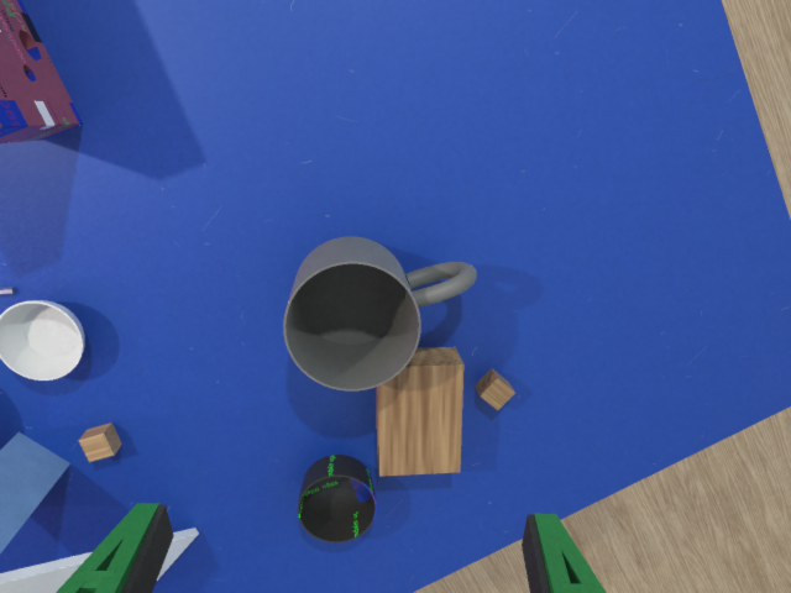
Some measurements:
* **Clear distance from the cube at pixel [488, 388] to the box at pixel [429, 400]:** 14 mm
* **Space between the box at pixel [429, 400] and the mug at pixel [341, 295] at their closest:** 6 mm
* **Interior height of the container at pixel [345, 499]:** 23 mm
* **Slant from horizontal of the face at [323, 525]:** 87°
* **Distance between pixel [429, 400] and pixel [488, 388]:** 44 mm
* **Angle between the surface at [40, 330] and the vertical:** 90°
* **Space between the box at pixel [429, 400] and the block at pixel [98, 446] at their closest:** 171 mm
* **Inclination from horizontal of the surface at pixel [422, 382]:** 0°
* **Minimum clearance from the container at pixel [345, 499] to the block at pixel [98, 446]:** 123 mm
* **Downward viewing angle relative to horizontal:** 73°
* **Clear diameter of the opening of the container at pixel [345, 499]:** 50 mm
